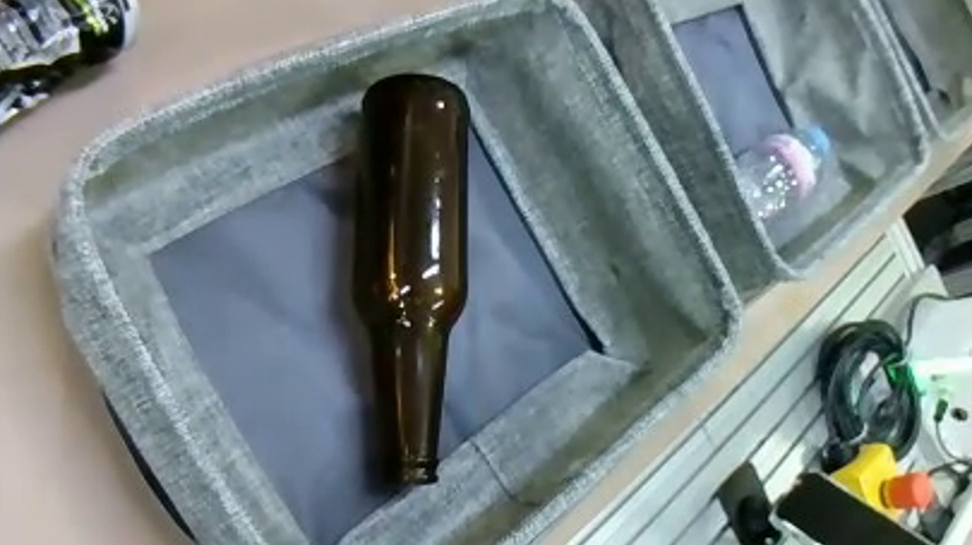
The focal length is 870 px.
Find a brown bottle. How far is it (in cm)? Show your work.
Location: (411, 171)
Endpoints: (403, 483), (414, 75)
Apparent size = sqrt((414 - 403)**2 + (483 - 75)**2) = 408 px
Physical size ~ 19.6 cm
Distance = focal length * physical size / apparent size = 870 * 19.6 / 408 = 41.8 cm
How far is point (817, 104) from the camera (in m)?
0.692
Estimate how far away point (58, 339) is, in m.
0.329
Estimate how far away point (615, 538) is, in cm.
68.5
